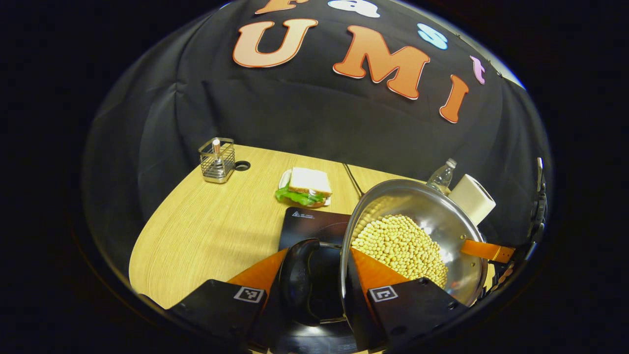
How far into the scene is the point at x=180, y=160, counting from the camera, in centimetres? Format: JSON
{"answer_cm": 53.2}

Is the point at x=272, y=141 more distant from the camera than 200 centimetres? Format: JSON
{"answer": false}

The point at x=231, y=111 — depth, in centimetres? Format: JSON
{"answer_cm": 52.6}

Which is farther out, the point at x=236, y=191 or the point at x=375, y=175? Format: JSON
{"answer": "point at x=375, y=175"}

Guess how far the point at x=397, y=282 is from the lens. Use centimetres. Format: JSON
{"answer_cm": 6.8}

What's the 3D distance the point at x=231, y=111 to the point at x=264, y=248, in centimetres? Format: JSON
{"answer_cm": 58.8}

